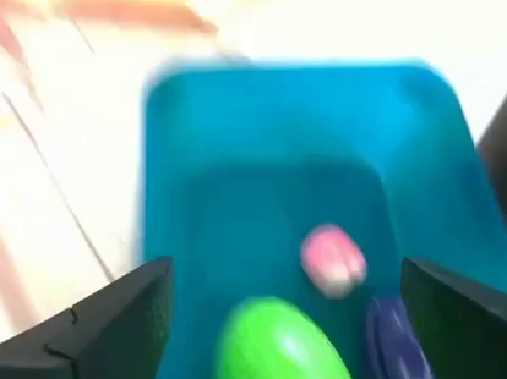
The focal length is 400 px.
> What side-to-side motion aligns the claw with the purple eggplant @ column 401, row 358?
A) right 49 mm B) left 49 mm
A)
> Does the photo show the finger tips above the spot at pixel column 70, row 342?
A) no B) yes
B)
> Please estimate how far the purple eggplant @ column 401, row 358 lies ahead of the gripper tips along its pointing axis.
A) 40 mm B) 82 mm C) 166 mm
A)
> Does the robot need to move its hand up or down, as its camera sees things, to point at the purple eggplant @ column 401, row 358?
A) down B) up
A)
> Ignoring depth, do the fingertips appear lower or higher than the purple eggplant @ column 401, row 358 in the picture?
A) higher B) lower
A)
